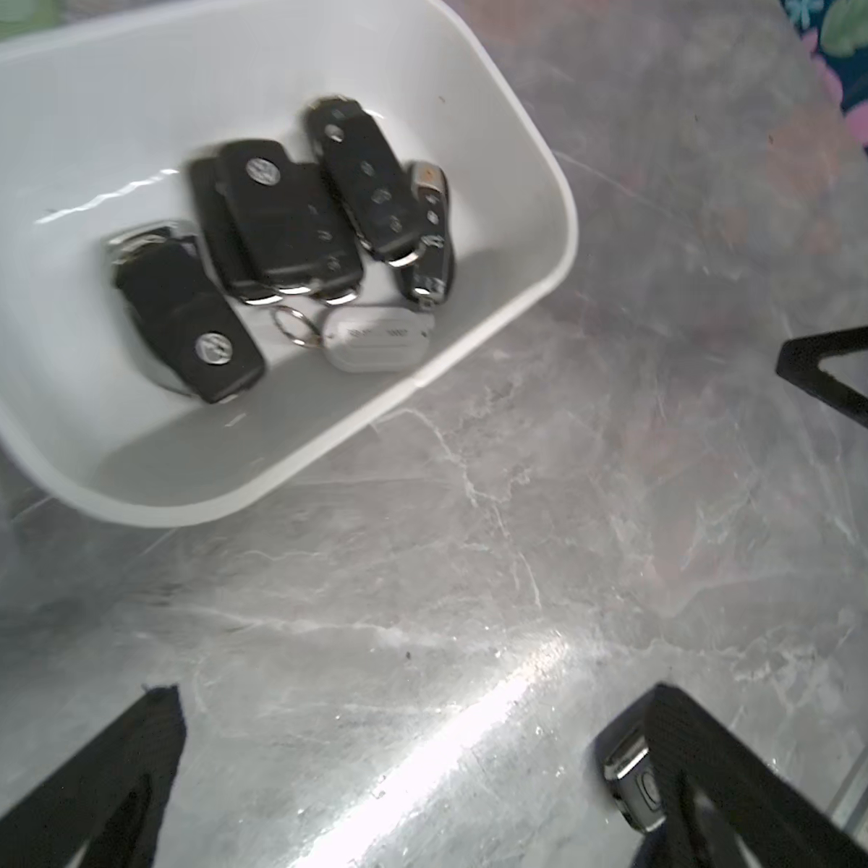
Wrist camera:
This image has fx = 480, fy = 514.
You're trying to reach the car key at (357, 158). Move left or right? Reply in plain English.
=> The side of the gripper that the car key at (357, 158) is on is the left.
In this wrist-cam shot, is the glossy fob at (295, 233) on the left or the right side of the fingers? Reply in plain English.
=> From the hand's current position, the glossy fob at (295, 233) is to the left.
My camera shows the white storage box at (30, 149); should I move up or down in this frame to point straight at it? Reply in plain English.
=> Judging by the wrist camera, the tool tip reaches alignment with the white storage box at (30, 149) by moving up.
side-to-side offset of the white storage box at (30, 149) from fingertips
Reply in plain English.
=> The TCP must translate sideways to align with the white storage box at (30, 149), by 14.9 cm to the left.
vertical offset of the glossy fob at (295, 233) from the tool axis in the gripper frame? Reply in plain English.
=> The gripper's vertical error to the glossy fob at (295, 233), expressed in its own frame, is 6.6 cm up.
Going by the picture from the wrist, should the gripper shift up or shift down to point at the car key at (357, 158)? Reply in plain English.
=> Judging by the wrist camera, the tool tip reaches alignment with the car key at (357, 158) by moving up.
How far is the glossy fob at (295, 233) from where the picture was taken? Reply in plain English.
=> The camera depth at the glossy fob at (295, 233) is 21.7 cm.
